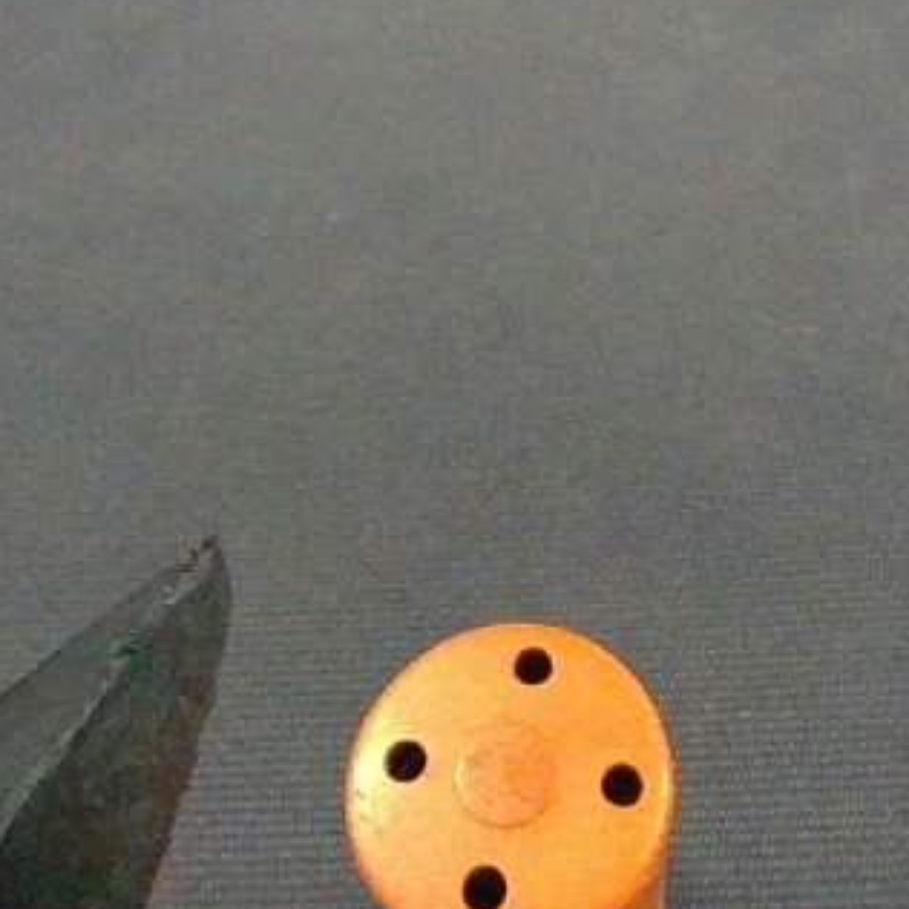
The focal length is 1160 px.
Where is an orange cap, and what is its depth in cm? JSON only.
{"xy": [507, 786], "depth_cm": 15.1}
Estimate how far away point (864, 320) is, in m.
0.326
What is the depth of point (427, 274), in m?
0.344
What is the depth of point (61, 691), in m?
0.082
